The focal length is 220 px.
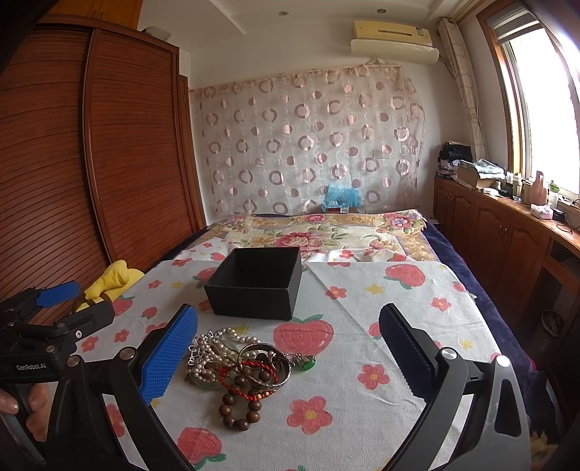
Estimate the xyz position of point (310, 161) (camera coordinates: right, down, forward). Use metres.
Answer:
(0.212, -0.804, 2.057)

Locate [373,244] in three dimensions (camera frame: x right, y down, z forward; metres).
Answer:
(0.440, 0.000, 1.107)

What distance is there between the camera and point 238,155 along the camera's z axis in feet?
7.007

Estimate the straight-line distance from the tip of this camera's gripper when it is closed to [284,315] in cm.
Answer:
18.6

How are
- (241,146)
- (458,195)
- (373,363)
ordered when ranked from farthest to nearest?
(241,146), (458,195), (373,363)

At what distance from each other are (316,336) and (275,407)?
114 millimetres

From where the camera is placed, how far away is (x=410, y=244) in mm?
1055

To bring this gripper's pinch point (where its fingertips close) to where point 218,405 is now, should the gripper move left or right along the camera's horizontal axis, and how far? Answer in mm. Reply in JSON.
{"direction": "left", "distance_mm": 77}

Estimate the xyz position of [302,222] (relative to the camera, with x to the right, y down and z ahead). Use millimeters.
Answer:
(92, -144, 1481)

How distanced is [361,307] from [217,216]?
2374mm

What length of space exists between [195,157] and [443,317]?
256.0 cm

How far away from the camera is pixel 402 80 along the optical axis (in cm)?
150.9

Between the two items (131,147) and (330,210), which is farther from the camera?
(330,210)

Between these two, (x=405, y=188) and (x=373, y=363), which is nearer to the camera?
(x=373, y=363)

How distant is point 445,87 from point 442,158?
0.808 metres

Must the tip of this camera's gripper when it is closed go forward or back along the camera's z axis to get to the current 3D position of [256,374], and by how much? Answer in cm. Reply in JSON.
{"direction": "forward", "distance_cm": 9.2}

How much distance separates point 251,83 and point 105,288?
2.190 m

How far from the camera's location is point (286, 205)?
89.41 inches

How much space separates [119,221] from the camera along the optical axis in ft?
2.700

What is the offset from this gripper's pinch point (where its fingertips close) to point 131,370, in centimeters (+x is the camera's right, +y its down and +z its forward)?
(-5.6, 0.8, -7.5)

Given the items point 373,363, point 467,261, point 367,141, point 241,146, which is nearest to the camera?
point 373,363

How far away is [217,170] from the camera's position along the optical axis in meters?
2.235

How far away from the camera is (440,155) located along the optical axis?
1.704 m

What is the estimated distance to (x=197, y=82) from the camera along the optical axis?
1869 mm

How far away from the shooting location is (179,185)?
4.216 feet

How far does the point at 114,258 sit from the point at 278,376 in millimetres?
966
